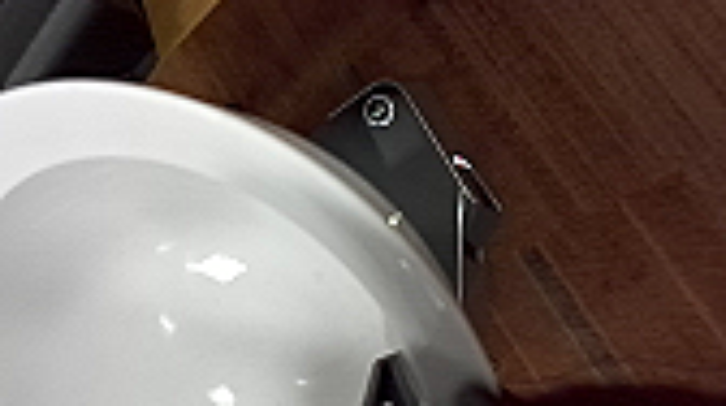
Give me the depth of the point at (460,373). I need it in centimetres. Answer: 12.4
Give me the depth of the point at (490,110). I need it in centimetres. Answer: 87.3
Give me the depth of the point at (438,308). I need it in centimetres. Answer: 12.4
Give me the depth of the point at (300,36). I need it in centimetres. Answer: 103.3
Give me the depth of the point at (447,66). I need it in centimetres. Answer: 89.6
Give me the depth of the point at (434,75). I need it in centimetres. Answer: 91.1
